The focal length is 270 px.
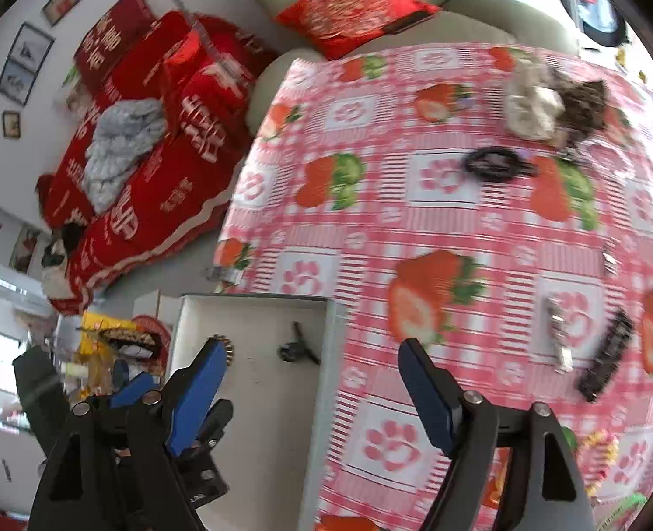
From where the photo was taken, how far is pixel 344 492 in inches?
6.79

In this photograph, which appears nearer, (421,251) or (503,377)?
(503,377)

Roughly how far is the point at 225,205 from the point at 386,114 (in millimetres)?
923

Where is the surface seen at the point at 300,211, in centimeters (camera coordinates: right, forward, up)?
(-3.0, 30.4, 6.2)

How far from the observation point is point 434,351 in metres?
0.191

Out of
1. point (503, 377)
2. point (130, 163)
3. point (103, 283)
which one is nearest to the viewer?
point (503, 377)

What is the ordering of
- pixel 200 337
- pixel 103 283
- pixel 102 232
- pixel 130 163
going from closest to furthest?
pixel 200 337
pixel 130 163
pixel 102 232
pixel 103 283

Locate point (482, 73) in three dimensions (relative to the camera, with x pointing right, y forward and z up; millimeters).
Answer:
(220, 254, 265)

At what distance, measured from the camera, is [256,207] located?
34.7 centimetres

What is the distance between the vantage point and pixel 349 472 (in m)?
0.179

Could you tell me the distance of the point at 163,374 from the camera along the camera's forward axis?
0.599 m

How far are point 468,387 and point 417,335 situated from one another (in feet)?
0.197

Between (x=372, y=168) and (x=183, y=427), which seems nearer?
(x=183, y=427)

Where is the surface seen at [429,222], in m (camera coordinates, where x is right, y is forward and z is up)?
(0.093, 0.229, 0.039)

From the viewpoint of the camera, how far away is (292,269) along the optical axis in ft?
0.921

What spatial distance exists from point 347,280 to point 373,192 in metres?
0.095

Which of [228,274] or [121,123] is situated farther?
[121,123]

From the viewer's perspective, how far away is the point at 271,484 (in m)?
0.196

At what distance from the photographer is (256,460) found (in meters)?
0.212

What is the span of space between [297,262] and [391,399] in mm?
163

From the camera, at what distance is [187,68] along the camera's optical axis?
668mm

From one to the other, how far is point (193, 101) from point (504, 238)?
87.7cm

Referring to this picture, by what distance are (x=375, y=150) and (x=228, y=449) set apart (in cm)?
37.5
